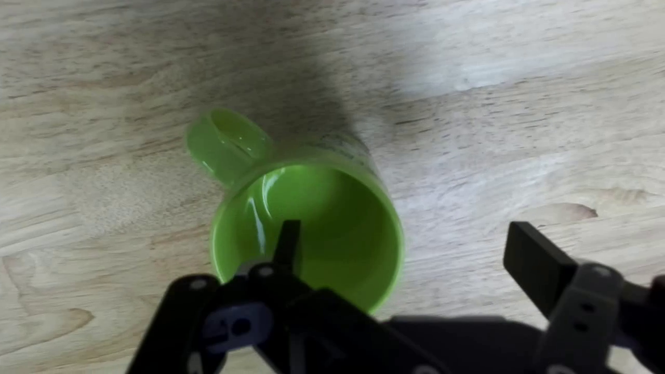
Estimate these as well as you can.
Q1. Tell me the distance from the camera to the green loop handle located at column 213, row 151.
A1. Approximately 0.169 meters.

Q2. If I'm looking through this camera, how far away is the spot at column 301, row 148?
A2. I'd say 0.177 meters.

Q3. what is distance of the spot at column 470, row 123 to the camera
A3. Close to 0.243 meters.

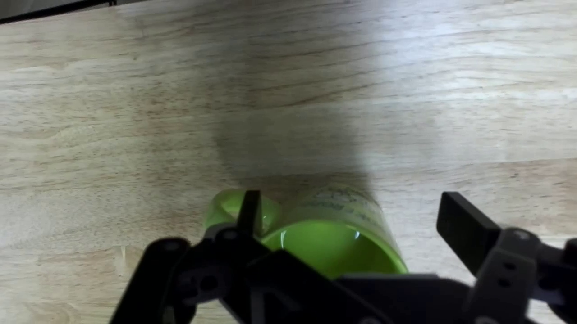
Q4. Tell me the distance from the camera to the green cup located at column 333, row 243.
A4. Approximately 0.240 meters.

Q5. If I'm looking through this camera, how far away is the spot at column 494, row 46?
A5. I'd say 0.213 meters.

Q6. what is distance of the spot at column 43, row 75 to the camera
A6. Close to 0.267 meters.

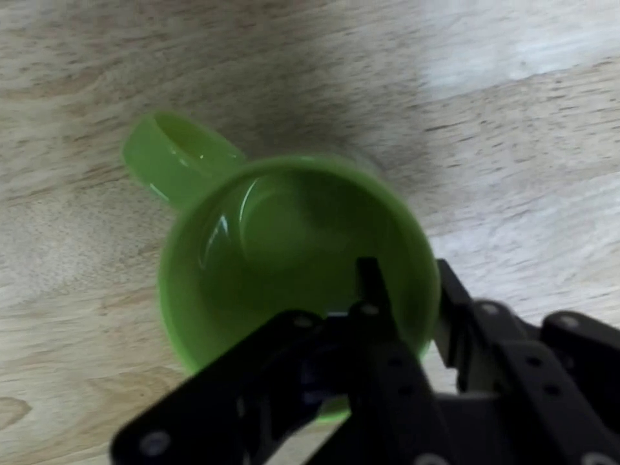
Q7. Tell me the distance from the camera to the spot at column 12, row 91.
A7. Approximately 0.227 meters.

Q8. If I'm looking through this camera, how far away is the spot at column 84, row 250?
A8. I'd say 0.246 meters.

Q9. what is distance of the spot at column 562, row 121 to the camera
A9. Close to 0.213 meters.

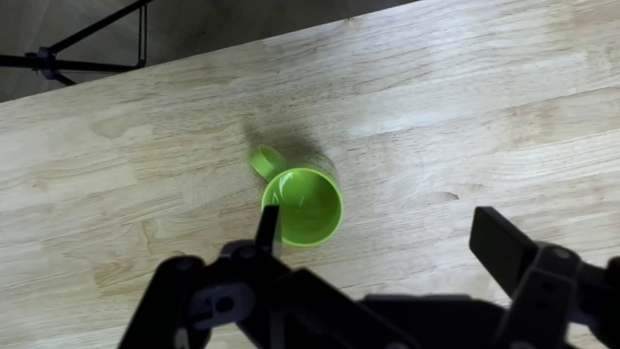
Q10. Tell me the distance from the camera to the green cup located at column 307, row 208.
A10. Approximately 0.460 meters.

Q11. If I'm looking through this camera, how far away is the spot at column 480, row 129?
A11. I'd say 0.429 meters.

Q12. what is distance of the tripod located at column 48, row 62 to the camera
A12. Close to 0.716 meters.

